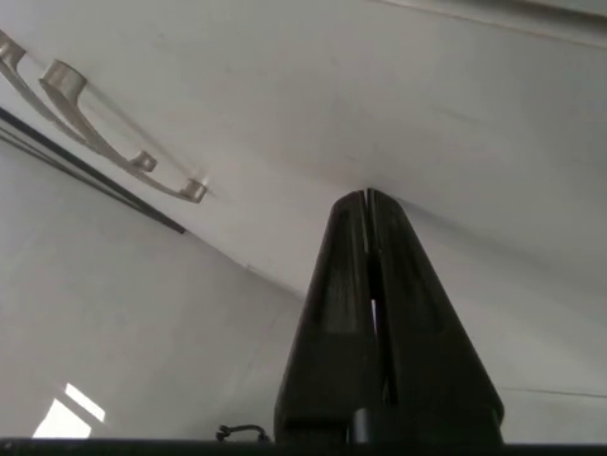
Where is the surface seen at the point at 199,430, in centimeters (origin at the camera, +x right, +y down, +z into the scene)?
(-22.3, 43.5, 91.1)

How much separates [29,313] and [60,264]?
14.3 centimetres

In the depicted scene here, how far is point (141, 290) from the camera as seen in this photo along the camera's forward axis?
1.06 meters

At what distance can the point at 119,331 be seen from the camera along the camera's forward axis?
1.04 meters

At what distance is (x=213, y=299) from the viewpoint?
99.4cm

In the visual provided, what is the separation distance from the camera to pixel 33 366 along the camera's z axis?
3.549 feet

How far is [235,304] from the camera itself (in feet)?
3.19

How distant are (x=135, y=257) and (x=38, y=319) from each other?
11.95 inches

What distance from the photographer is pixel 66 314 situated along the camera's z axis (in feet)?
3.63

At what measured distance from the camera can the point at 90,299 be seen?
3.618 feet

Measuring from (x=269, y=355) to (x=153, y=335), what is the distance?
0.984ft

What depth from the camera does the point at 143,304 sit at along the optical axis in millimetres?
1048

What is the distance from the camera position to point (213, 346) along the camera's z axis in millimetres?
958

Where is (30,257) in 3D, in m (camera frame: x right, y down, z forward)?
(-0.754, 0.083, 1.208)

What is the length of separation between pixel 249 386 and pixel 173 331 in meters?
0.23

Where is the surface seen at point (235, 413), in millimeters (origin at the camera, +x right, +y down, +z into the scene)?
(-143, 396, 898)

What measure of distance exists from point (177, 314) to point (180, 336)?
0.05 meters
